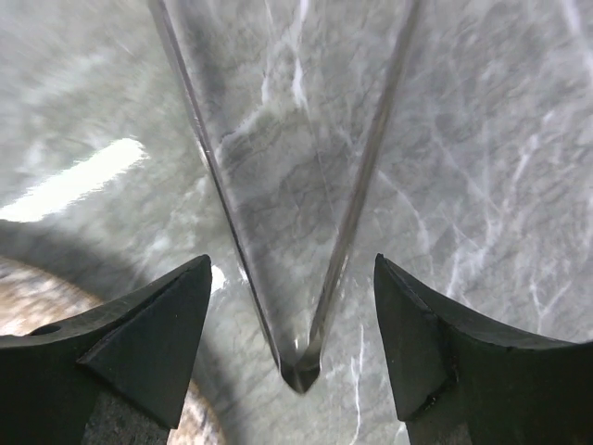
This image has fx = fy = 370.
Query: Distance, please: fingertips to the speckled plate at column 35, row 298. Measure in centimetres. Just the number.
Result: 11.8
